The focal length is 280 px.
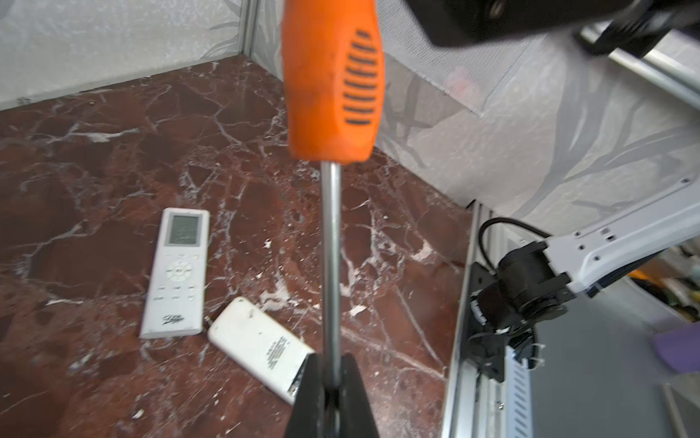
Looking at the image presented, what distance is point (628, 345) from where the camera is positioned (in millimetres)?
625

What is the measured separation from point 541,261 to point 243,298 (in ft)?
1.295

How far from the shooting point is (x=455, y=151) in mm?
697

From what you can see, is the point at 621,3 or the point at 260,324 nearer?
the point at 621,3

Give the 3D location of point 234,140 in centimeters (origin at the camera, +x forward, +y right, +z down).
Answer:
(51.6, -21.7, -13.8)

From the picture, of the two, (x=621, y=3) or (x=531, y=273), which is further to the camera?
(x=531, y=273)

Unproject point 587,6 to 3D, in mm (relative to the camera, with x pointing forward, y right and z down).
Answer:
(95, 78, -66)

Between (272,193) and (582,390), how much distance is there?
0.600m

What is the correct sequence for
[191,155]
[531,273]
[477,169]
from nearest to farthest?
1. [531,273]
2. [191,155]
3. [477,169]

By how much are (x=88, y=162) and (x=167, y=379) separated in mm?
301

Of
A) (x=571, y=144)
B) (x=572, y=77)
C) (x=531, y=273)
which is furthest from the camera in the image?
(x=571, y=144)

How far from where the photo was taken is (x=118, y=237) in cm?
33.3

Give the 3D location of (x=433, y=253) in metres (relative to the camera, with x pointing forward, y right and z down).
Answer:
(0.553, 0.158, 0.060)

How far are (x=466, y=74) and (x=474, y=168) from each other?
0.772 feet

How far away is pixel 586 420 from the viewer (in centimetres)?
46.3

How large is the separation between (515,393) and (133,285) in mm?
533

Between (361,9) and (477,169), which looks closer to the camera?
(361,9)

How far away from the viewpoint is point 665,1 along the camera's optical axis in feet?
0.313

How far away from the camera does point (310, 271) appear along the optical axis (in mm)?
417

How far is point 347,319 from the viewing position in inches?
15.59

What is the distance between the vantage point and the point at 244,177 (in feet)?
1.547

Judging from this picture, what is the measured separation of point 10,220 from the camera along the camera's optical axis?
0.970ft

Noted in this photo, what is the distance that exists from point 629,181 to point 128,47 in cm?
101.9
